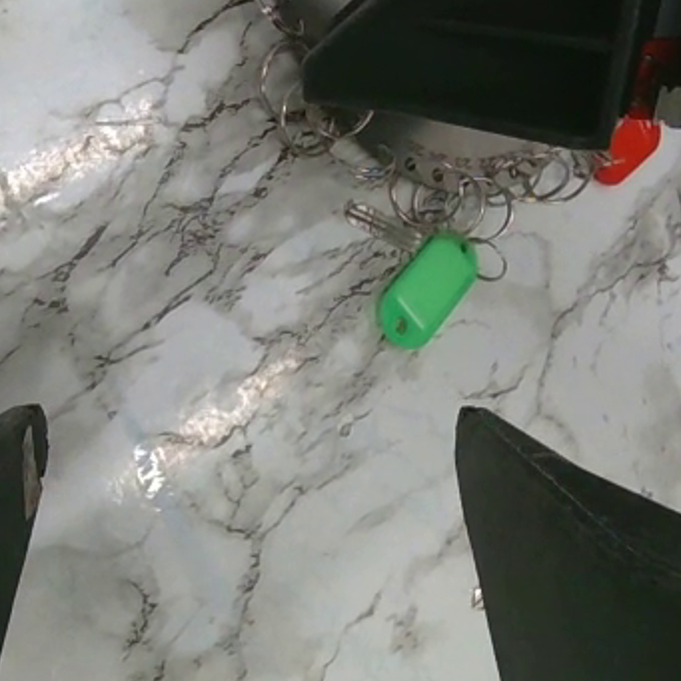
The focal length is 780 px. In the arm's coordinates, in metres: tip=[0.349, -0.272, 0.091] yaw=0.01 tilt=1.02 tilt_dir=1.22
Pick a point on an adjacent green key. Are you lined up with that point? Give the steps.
Adjacent green key: pixel (438, 278)
Spot straight below the gripper: (124, 408)
Offset right in the image ≈ 0.103 m
Offset up in the image ≈ 0.040 m
Image right, in the arm's axes = (cos(yaw), sin(yaw)) = (cos(0.01), sin(0.01)) = (1.000, 0.010)
Image up, in the arm's axes = (-sin(yaw), cos(yaw)) = (-0.010, 1.000)
Move = offset right × image right + offset up × image up = 0.103 × (1.000, 0.010) + 0.040 × (-0.010, 1.000) = (0.103, 0.041) m
Target = tip + move = (0.349, -0.272) + (0.103, 0.041) = (0.452, -0.231) m
Distance to move = √(0.103² + 0.041²) = 0.111 m
Lined up (within 0.02 m)? 0.111 ≥ 0.02, so no
